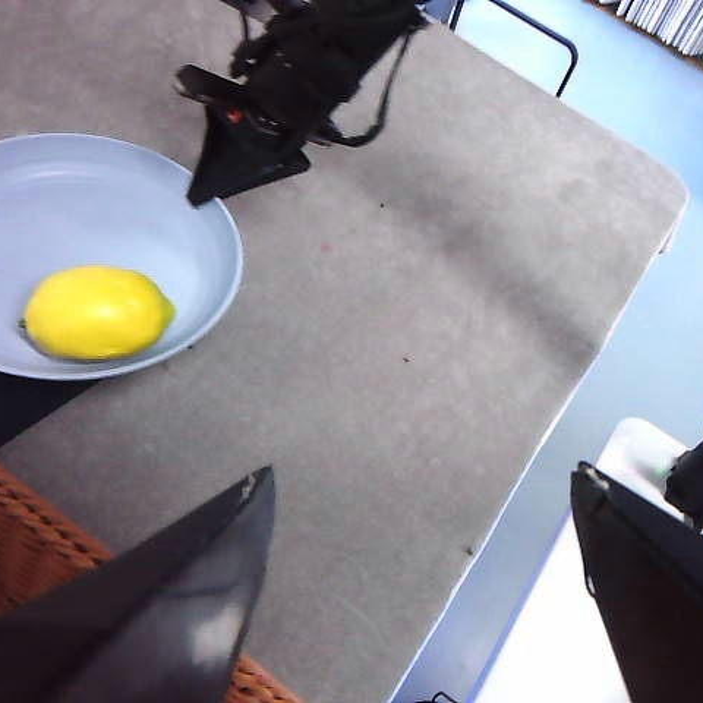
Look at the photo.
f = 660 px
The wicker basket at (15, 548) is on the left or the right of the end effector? Left
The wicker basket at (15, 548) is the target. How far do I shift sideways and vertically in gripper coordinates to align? Left 0.211 m / down 0.143 m
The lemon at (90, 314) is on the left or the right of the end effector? Left
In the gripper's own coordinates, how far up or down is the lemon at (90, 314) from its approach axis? Down 0.054 m
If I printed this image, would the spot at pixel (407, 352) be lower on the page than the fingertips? No
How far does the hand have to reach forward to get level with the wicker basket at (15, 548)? 0.171 m
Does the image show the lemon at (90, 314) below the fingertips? No
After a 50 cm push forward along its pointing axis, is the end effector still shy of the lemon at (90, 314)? No
